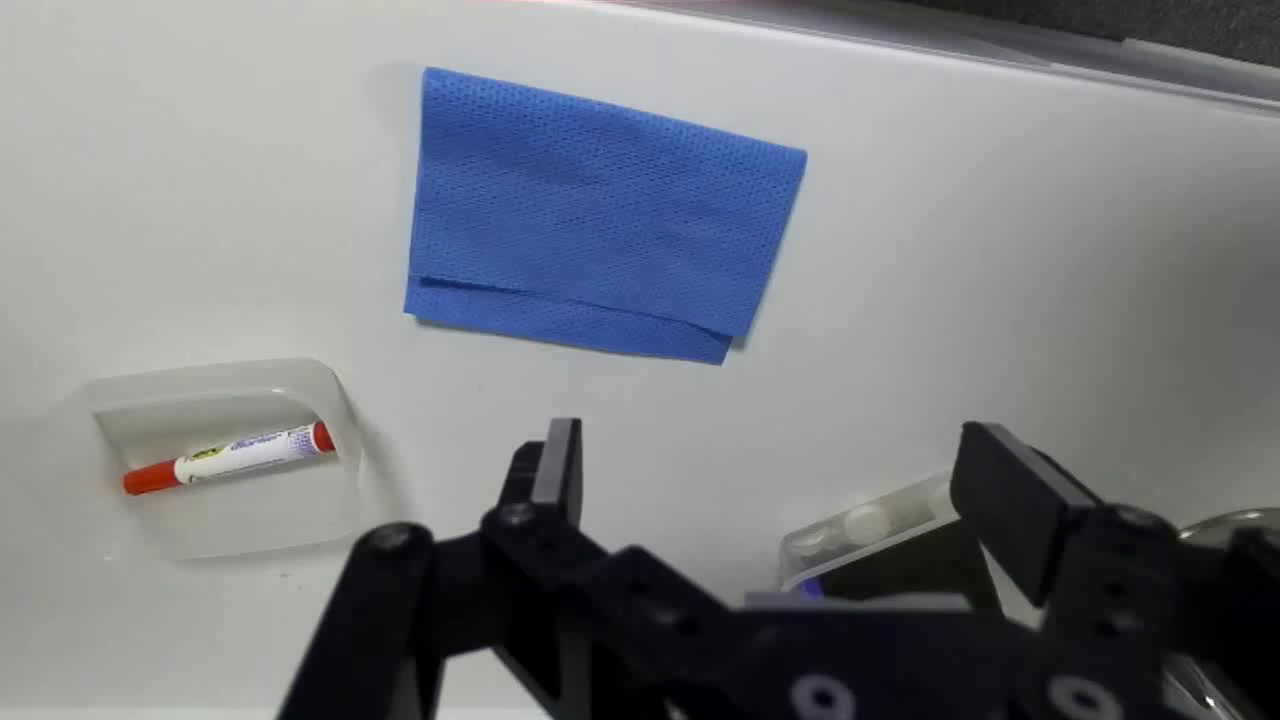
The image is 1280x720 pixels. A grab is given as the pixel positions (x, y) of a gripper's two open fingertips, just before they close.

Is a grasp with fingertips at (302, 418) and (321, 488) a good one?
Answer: No

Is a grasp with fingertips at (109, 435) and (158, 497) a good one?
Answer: No

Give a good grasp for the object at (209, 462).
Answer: [[215, 423], [246, 473]]

